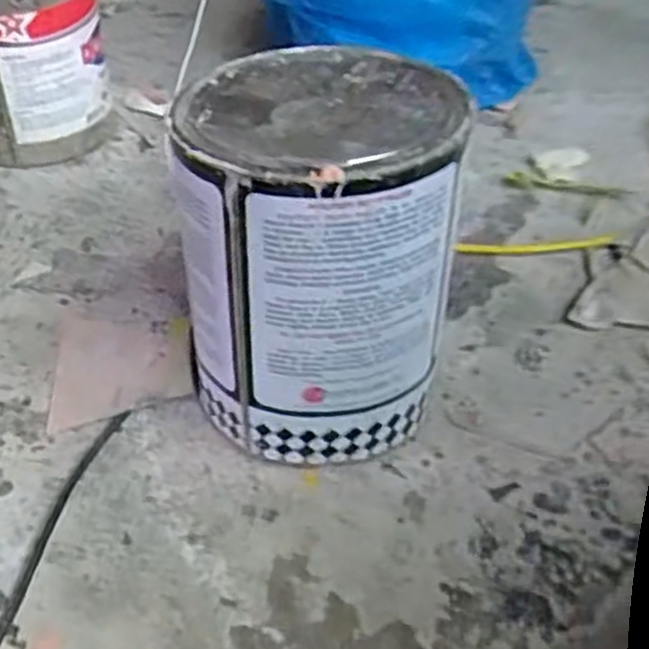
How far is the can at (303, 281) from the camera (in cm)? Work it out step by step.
Endpoints: (319, 45), (319, 466)
Real size ~ 26.2 cm
Size in the image = 466 - 45 = 421 px
Focal length ~ 790 px
Distance from the camera = focal length * real size / size in the image = 790 * 26.2 / 421 = 49.2 cm
